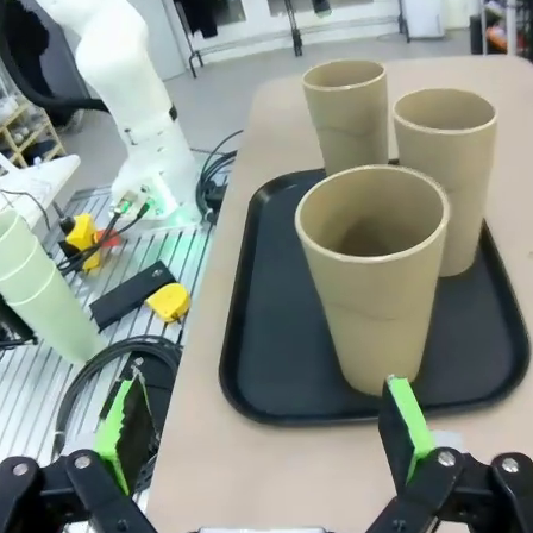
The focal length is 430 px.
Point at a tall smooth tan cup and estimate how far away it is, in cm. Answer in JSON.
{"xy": [371, 223], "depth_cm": 28.8}
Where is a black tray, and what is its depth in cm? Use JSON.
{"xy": [282, 380], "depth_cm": 35.1}
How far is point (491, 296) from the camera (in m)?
0.354
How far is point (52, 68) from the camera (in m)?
4.067
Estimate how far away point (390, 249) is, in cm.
29.8
